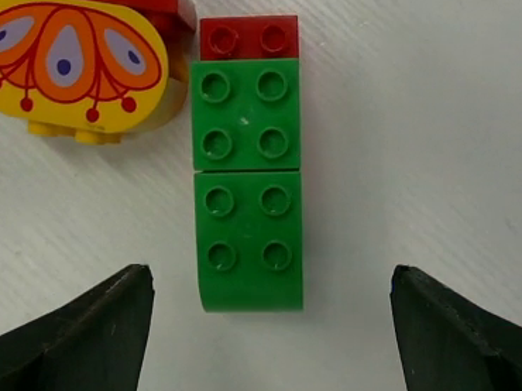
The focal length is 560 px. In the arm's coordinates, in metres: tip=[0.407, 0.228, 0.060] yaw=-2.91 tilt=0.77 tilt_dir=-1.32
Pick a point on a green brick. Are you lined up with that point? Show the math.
Green brick: at (247, 212)
Where the gripper would land, going straight down: (270, 266)
Offset right in the image: about -0.007 m
Offset up in the image: about 0.016 m
Image right, in the arm's axes = (cos(yaw), sin(yaw)) = (cos(-2.91), sin(-2.91)) = (-0.973, -0.230)
Image up, in the arm's axes = (-sin(yaw), cos(yaw)) = (0.230, -0.973)
Move = offset right * image right + offset up * image up = -0.007 * (-0.973, -0.230) + 0.016 * (0.230, -0.973) = (0.010, -0.014) m
Target = tip + move = (0.407, 0.228) + (0.010, -0.014) = (0.417, 0.214) m
Length of the move = sqrt(0.010^2 + (-0.014)^2) = 0.017 m
Lined up (within 0.02 m)? 0.017 < 0.02, so yes
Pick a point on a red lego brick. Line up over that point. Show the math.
Red lego brick: at (240, 38)
Where the gripper would land, going straight down: (270, 266)
Offset right in the image: about -0.009 m
Offset up in the image: about 0.068 m
Image right, in the arm's axes = (cos(yaw), sin(yaw)) = (cos(-2.91), sin(-2.91)) = (-0.973, -0.230)
Image up, in the arm's axes = (-sin(yaw), cos(yaw)) = (0.230, -0.973)
Move = offset right * image right + offset up * image up = -0.009 * (-0.973, -0.230) + 0.068 * (0.230, -0.973) = (0.024, -0.064) m
Target = tip + move = (0.407, 0.228) + (0.024, -0.064) = (0.431, 0.164) m
Length of the move = sqrt(0.024^2 + (-0.064)^2) = 0.068 m
Lined up to begin with (within 0.02 m)? 0.068 >= 0.02, so no
